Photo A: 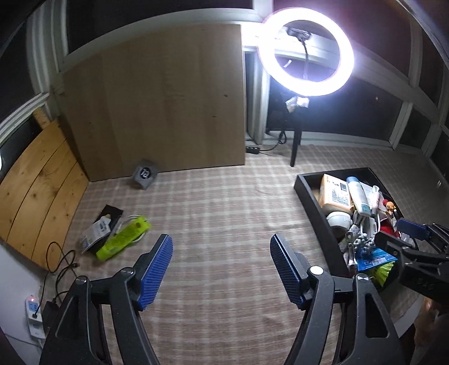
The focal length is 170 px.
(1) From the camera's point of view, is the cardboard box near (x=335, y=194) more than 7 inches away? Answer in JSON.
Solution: {"estimate": true}
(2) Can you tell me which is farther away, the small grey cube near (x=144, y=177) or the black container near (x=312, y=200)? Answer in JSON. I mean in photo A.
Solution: {"estimate": "small grey cube"}
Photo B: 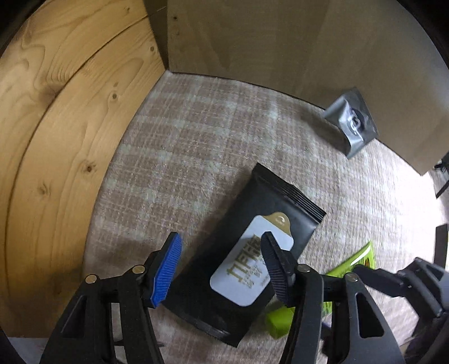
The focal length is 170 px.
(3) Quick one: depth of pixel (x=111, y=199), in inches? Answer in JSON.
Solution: {"estimate_in": 5.6}
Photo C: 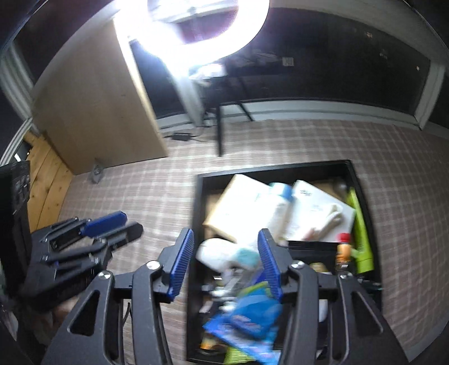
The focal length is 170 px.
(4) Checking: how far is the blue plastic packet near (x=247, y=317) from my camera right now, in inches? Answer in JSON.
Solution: {"estimate_in": 6.4}
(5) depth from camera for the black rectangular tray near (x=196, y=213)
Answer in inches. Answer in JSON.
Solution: {"estimate_in": 11.5}
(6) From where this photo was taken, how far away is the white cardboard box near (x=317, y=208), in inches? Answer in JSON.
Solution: {"estimate_in": 9.8}
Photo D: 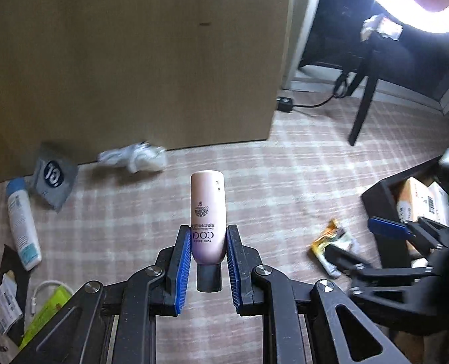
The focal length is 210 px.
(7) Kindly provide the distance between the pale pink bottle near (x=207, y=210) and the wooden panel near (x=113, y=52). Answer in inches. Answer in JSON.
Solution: {"estimate_in": 6.4}
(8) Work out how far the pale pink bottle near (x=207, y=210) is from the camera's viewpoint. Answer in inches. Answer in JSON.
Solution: {"estimate_in": 4.4}
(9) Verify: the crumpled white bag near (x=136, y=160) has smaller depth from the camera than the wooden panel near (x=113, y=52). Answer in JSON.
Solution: {"estimate": false}
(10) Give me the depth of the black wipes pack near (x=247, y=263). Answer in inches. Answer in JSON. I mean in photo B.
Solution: {"estimate_in": 4.6}
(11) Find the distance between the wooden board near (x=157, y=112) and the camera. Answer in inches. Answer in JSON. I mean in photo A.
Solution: {"estimate_in": 15.4}
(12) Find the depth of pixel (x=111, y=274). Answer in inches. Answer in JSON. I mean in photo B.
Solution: {"estimate_in": 4.9}
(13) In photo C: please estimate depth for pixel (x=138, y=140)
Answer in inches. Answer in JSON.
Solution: {"estimate_in": 16.2}
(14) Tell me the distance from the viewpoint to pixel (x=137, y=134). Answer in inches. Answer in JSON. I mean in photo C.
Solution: {"estimate_in": 15.6}
